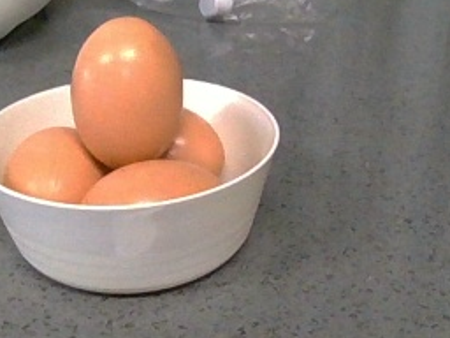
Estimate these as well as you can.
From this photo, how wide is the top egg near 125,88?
Roughly 1.6 inches.

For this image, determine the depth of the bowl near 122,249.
Roughly 9.2 inches.

